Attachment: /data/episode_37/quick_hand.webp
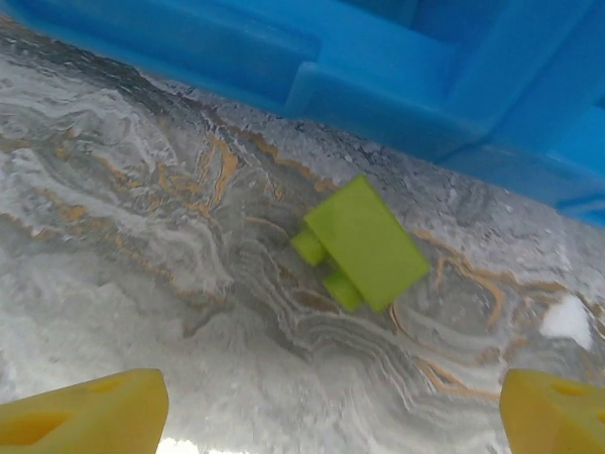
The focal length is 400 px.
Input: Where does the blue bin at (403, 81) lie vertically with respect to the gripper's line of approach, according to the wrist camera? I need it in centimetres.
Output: up 6.7
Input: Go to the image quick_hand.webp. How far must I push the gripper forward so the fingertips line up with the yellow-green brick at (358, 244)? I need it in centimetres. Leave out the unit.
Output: 2.3
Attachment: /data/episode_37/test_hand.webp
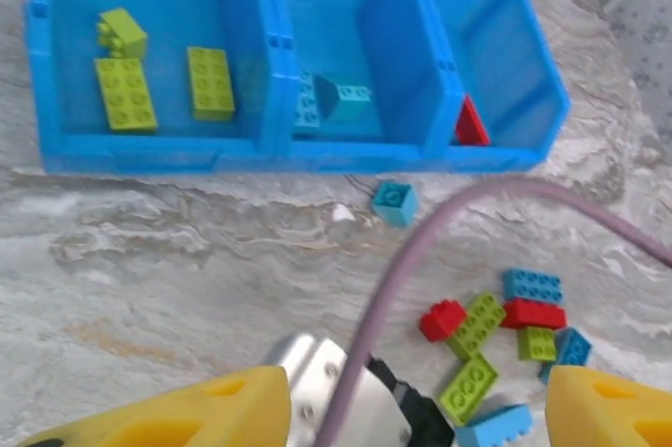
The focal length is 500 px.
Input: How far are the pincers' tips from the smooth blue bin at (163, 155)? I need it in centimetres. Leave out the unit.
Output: 33.0
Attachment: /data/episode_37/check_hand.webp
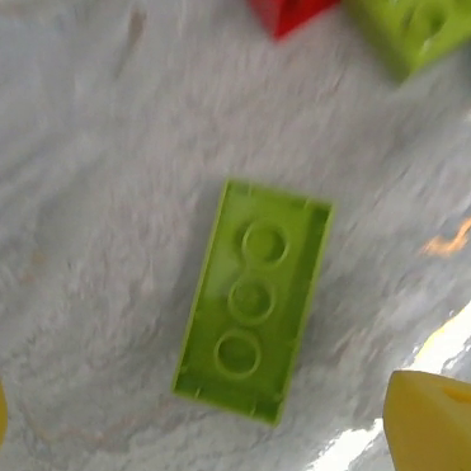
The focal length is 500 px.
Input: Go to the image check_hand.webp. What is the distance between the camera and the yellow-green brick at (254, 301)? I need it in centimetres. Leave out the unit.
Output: 14.1
